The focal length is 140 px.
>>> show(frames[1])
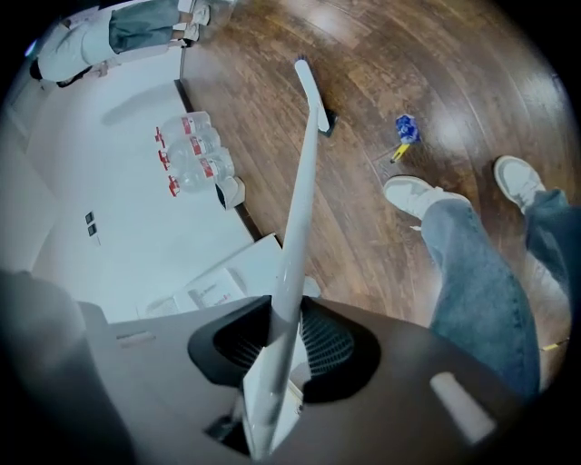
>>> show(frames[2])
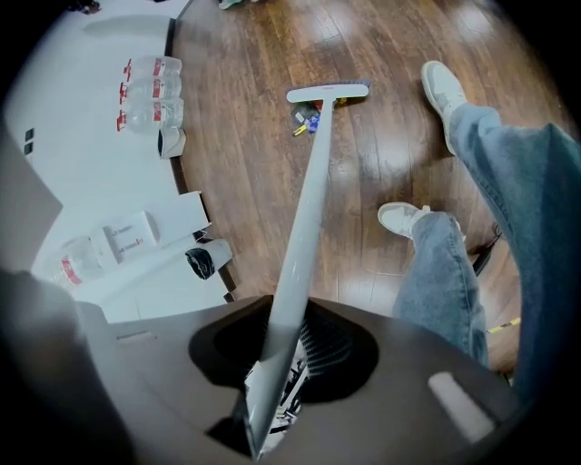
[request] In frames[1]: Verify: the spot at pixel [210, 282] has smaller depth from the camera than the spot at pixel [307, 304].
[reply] nope
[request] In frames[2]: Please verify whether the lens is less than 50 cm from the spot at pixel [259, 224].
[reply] nope
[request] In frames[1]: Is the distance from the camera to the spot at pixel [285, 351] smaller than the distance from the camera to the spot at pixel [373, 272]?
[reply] yep
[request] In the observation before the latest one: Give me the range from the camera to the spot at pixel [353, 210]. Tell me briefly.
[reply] Maybe 49.9 cm.
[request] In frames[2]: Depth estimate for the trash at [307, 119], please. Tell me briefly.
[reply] Roughly 40.1 cm from the viewpoint.
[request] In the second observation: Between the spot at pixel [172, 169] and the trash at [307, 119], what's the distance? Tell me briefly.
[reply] About 124.1 cm apart.
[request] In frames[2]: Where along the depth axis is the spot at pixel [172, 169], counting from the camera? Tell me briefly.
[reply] About 95.5 cm.
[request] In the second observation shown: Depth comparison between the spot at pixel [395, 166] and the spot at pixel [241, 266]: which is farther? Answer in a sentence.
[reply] The spot at pixel [241, 266] is more distant.
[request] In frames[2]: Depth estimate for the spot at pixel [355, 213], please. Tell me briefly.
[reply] 46.2 cm, roughly.
